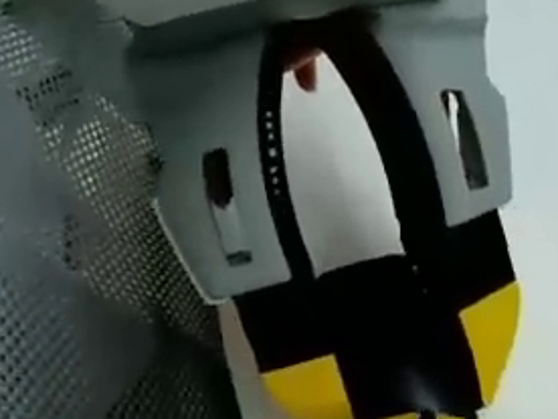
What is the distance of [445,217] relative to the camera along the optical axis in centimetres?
10.1

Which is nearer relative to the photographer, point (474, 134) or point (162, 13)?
point (162, 13)

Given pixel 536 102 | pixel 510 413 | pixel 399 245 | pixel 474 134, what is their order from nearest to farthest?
pixel 474 134
pixel 510 413
pixel 399 245
pixel 536 102

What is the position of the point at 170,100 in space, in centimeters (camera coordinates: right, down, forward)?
(-2.5, -2.3, 9.1)

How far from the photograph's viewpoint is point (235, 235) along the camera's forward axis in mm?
101

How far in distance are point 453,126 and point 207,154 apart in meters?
0.062

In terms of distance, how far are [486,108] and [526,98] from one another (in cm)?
12.6

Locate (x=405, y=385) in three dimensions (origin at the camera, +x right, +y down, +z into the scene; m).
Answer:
(0.036, 0.055, 0.119)

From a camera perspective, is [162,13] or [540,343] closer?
[162,13]

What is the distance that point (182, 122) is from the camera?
9.3cm

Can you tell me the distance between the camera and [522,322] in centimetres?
14.0

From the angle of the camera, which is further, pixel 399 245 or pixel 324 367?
pixel 399 245

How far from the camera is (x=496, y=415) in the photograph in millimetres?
126

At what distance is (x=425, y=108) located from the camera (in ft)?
0.314

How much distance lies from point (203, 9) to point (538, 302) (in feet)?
0.506

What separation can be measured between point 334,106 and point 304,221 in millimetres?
65

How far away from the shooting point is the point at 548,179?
16.7cm

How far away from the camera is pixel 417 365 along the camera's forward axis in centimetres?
12.1

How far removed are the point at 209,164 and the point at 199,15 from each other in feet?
0.116

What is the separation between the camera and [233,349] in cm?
15.7

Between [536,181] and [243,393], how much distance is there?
0.156m

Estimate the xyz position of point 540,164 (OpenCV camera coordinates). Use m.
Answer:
(0.121, -0.021, 0.171)

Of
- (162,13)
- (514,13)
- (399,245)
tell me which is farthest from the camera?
(514,13)
